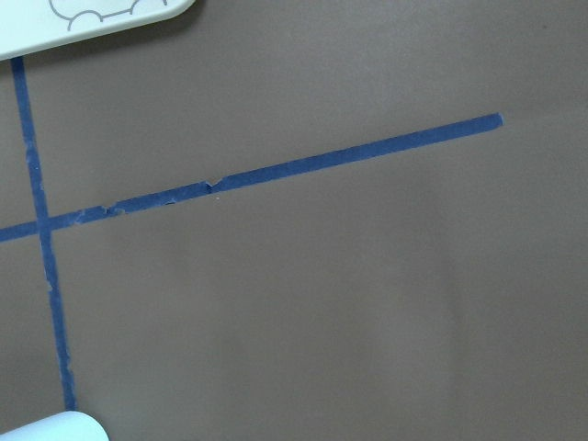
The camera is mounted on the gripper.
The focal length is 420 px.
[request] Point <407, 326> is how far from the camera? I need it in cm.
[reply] 27cm
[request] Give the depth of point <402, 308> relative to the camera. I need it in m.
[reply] 0.27m
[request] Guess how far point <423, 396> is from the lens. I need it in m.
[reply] 0.27m
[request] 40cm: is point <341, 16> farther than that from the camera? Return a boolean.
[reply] false
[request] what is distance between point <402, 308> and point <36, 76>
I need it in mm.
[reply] 313mm
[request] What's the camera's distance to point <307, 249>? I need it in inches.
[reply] 11in
